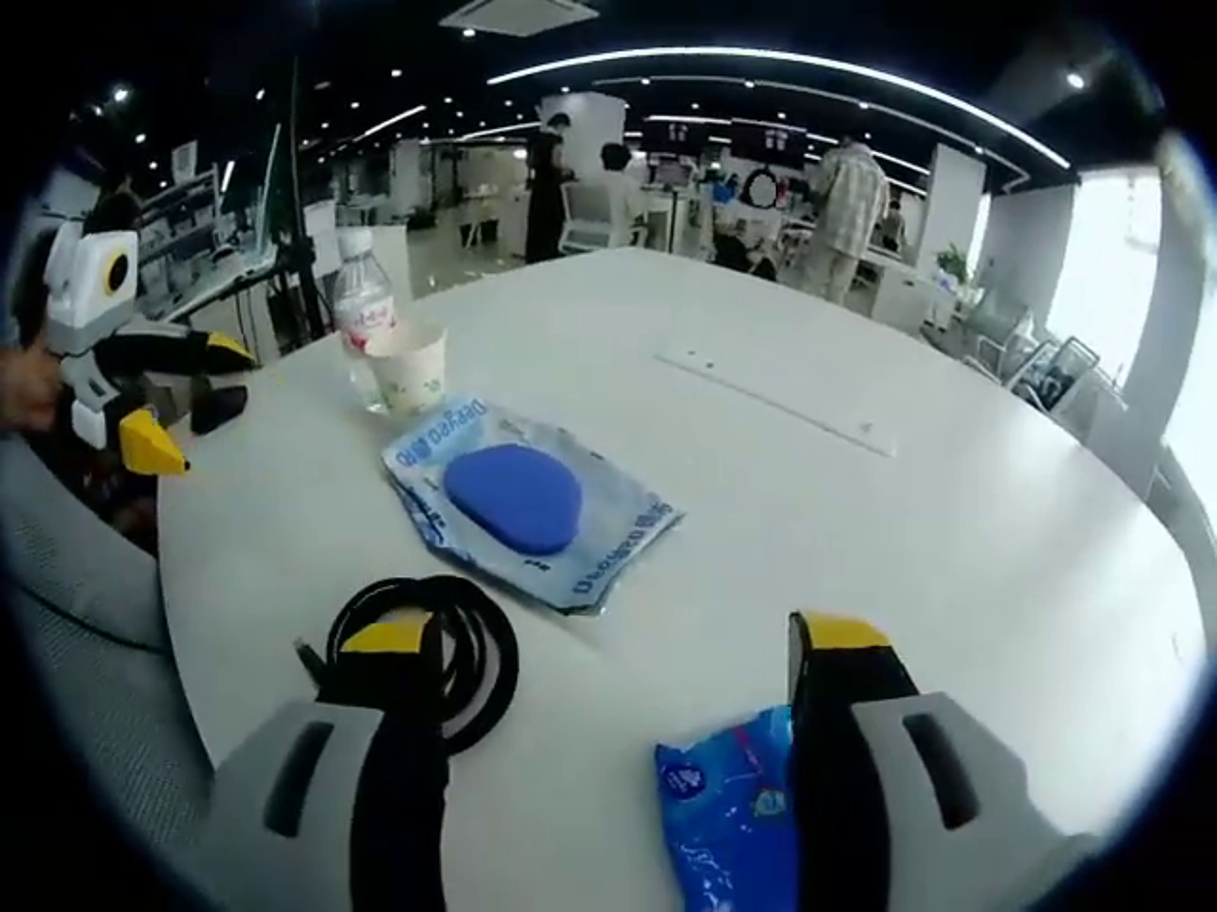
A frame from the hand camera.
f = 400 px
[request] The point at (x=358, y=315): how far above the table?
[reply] 104 mm
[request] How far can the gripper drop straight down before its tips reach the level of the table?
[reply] 87 mm
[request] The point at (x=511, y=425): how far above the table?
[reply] 15 mm
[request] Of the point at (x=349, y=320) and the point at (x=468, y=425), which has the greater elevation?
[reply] the point at (x=349, y=320)
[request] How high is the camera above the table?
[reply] 209 mm
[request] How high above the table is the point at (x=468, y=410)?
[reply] 22 mm
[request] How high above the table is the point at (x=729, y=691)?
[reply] 0 mm
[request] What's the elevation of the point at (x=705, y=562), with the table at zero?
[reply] 0 mm
